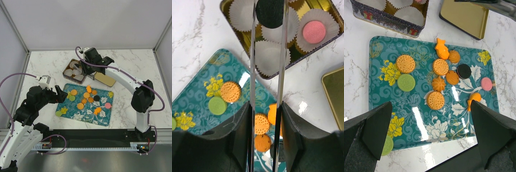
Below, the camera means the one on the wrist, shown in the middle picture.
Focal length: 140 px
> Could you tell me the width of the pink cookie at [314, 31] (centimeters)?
4.4
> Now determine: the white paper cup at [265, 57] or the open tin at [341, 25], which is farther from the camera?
white paper cup
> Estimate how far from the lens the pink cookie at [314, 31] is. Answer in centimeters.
27.1
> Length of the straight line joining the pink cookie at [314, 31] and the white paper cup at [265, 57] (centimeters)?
10.8
